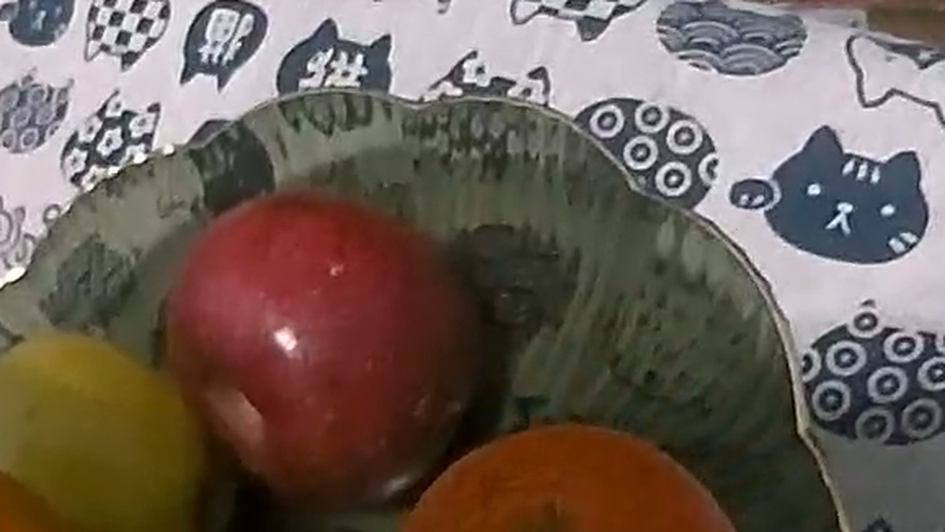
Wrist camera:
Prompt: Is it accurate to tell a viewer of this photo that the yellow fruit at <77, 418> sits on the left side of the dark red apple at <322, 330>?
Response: yes

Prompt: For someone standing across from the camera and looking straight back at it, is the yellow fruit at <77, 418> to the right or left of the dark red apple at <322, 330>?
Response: right

